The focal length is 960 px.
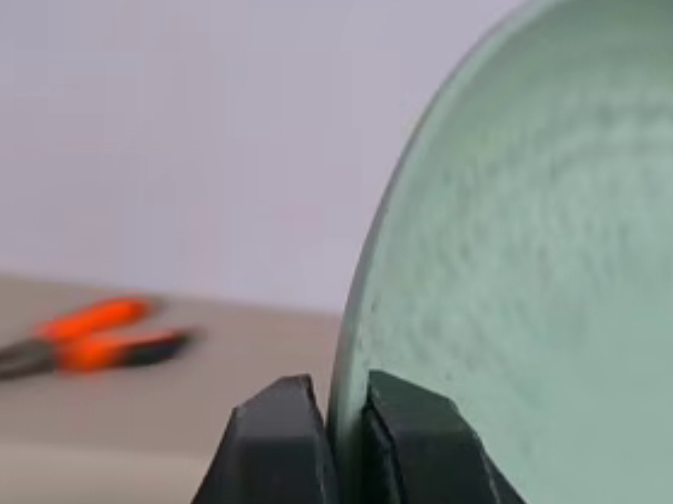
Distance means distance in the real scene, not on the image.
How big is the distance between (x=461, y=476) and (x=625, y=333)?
0.084 metres

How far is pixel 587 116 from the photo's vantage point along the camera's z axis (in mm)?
157

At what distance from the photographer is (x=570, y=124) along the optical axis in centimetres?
15.4

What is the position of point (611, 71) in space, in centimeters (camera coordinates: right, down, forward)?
(4.4, -2.9, 16.1)

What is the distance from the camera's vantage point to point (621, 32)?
0.162 metres

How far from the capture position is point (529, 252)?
145mm

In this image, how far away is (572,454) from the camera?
139 millimetres

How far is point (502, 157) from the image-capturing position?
14.4 centimetres

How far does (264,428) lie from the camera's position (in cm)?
8.0

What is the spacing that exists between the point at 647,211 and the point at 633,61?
25 mm

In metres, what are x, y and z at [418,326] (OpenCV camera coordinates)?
(0.011, 0.010, 0.126)

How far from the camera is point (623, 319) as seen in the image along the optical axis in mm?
152

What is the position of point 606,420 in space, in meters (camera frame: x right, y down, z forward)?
(0.040, 0.025, 0.144)

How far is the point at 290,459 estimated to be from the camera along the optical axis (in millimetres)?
75
